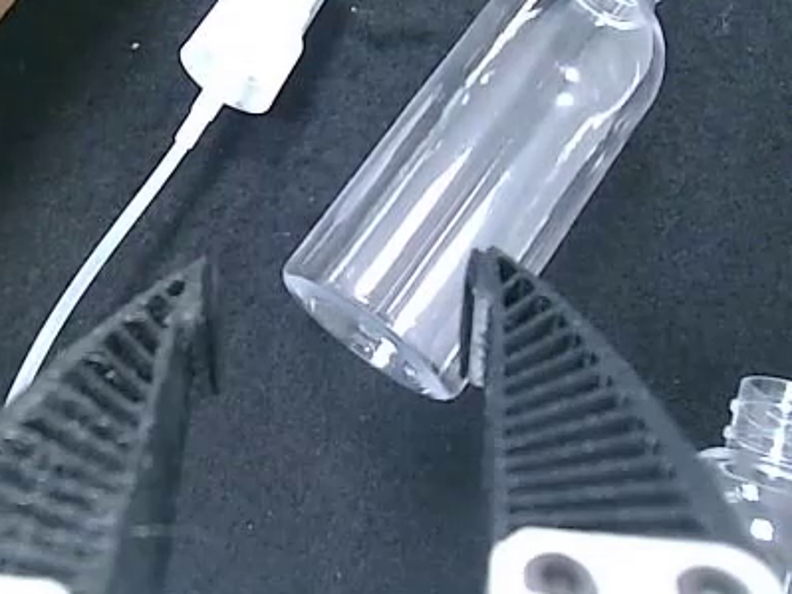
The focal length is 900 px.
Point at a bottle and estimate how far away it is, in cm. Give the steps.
Location: (507, 140)
Edges: (420, 89), (585, 200)
Size in the image = √((585 - 420)² + (200 - 89)²) = 199 px
True size ≈ 4.4 cm
Distance = focal length · true size / size in the image = 900 · 4.4 / 199 = 19.9 cm
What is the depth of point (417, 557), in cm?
18.3
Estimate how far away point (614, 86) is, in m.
0.190
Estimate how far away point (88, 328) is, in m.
0.190
